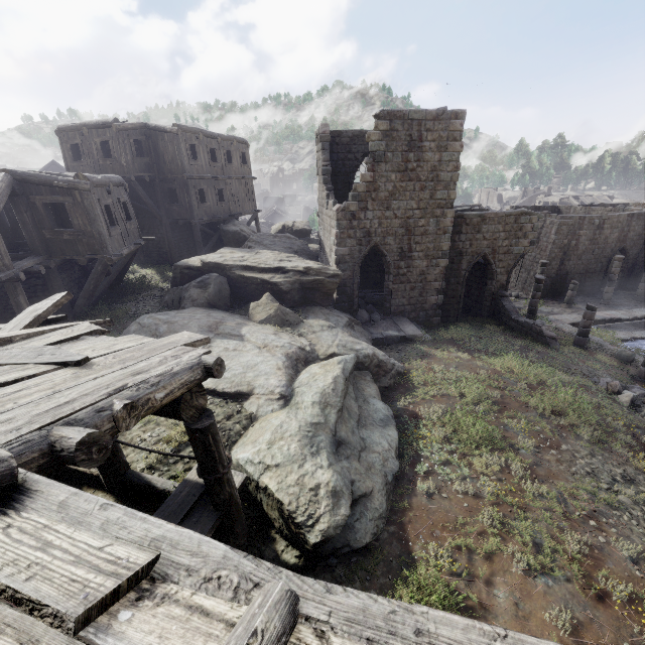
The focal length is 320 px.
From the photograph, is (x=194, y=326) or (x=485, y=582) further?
(x=194, y=326)

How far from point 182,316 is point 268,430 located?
6.60 meters

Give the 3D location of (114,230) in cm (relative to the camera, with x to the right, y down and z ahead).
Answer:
(-884, -392, 1370)

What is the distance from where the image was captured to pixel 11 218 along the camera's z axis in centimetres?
1714

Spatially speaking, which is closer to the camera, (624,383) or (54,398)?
(54,398)

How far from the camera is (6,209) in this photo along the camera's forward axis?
17.0m

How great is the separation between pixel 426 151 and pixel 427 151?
5cm

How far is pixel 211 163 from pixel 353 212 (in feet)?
45.5

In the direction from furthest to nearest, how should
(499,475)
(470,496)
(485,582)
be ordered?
(499,475)
(470,496)
(485,582)

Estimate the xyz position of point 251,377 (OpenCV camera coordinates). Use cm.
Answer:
(-191, 148, 866)

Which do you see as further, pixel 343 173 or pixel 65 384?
pixel 343 173

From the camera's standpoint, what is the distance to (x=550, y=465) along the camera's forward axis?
801 cm

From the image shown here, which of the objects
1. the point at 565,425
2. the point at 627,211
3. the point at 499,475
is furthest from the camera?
the point at 627,211

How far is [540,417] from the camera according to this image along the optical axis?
9625 millimetres

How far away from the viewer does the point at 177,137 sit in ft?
66.4

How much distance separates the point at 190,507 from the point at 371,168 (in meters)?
14.6

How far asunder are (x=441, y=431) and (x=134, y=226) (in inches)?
656

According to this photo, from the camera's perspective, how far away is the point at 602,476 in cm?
780

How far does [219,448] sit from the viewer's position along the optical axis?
465 centimetres

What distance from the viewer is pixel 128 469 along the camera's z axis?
5938 millimetres

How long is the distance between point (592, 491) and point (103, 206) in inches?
715

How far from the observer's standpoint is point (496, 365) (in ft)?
44.2

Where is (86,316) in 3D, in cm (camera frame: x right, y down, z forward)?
(-972, -23, 1327)
